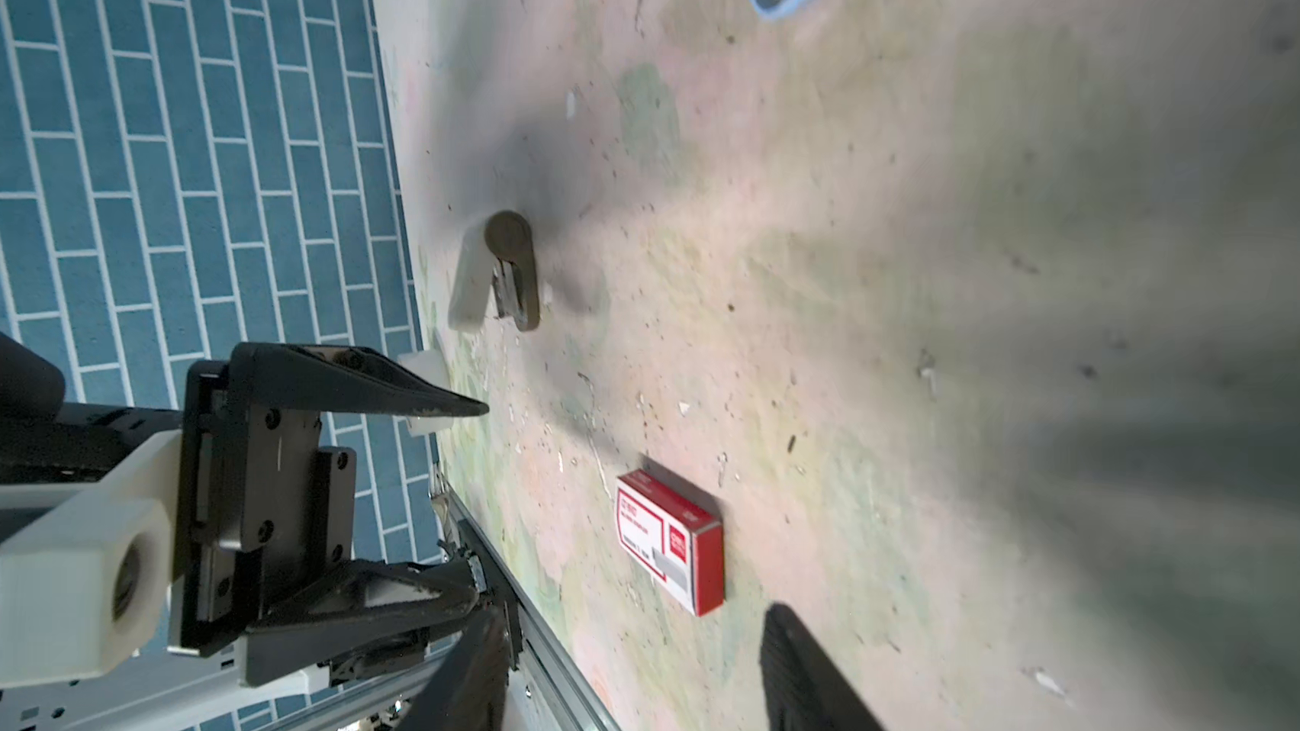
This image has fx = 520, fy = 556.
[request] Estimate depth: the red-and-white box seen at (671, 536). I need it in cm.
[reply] Estimated at 18.4 cm.
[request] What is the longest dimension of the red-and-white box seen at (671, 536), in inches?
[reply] It's about 2.1 in long.
